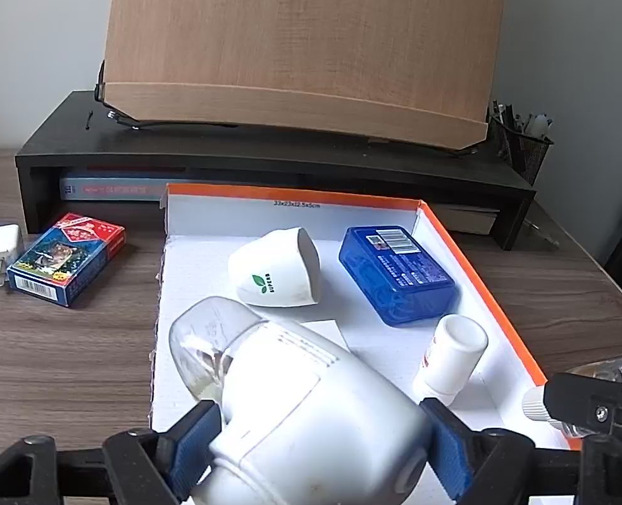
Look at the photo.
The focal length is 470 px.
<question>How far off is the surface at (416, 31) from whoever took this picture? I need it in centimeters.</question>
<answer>The z-distance from the camera to the surface at (416, 31) is 43.1 cm.</answer>
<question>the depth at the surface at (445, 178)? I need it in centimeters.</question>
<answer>The distance between the lens and the surface at (445, 178) is 42.5 cm.</answer>
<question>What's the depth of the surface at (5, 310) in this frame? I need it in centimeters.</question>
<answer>The distance between the lens and the surface at (5, 310) is 29.1 cm.</answer>
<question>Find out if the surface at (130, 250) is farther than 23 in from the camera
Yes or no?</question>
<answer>no</answer>
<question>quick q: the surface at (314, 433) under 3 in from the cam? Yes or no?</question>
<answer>no</answer>
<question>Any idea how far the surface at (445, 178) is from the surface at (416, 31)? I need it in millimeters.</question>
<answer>Measured point to point, the surface at (445, 178) and the surface at (416, 31) are 155 mm apart.</answer>
